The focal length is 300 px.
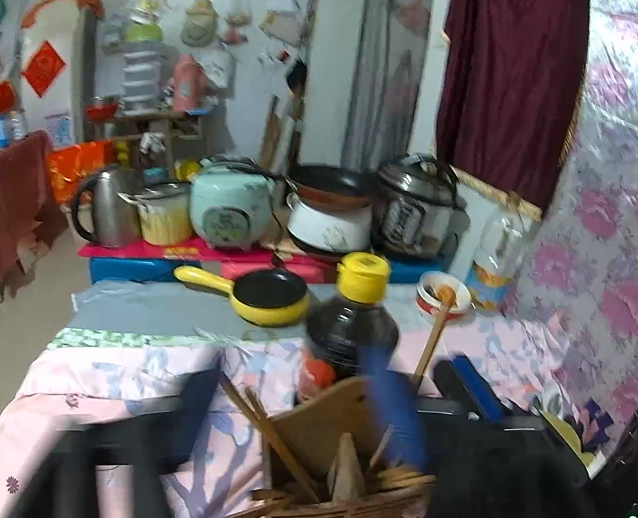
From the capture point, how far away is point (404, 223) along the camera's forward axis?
768mm

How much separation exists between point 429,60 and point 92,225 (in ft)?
4.268

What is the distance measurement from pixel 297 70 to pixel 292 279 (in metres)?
1.791

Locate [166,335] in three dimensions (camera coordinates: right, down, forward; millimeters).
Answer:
(-266, 133, 468)

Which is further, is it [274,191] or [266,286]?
[274,191]

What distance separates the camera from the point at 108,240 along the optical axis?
0.690 metres

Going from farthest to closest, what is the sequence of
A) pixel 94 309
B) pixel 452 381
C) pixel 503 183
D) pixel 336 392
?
pixel 503 183, pixel 94 309, pixel 336 392, pixel 452 381

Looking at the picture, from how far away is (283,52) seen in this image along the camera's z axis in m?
1.736

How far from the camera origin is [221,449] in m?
0.293

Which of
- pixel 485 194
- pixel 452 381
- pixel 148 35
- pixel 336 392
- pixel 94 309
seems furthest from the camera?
pixel 148 35

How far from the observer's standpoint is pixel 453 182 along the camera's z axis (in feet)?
2.562

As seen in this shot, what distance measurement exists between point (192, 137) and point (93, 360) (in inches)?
65.53

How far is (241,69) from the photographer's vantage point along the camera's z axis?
1752 millimetres

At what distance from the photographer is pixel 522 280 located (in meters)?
0.596

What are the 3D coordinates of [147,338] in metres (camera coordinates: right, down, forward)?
(-0.291, 0.135, 0.441)

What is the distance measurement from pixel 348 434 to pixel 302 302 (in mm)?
348

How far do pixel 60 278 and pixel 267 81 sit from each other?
183.6 centimetres

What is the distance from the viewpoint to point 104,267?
2.191 feet

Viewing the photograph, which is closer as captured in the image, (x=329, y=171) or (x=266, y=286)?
(x=266, y=286)

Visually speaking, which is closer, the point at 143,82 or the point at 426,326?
the point at 426,326

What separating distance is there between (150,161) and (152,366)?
5.327ft

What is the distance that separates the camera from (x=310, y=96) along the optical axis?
1.817 m

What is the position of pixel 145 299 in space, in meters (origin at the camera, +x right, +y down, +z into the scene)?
(-0.363, 0.083, 0.554)
